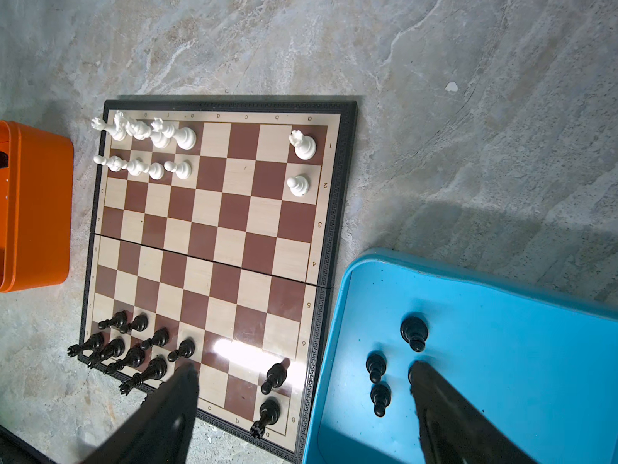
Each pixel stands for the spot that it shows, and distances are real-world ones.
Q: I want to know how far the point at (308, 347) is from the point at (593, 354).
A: 19.1 centimetres
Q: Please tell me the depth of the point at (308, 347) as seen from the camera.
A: 21.8 centimetres
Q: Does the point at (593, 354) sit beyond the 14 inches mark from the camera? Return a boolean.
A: False
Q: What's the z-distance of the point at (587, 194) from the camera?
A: 17.8 centimetres
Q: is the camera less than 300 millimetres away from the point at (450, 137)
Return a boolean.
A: True
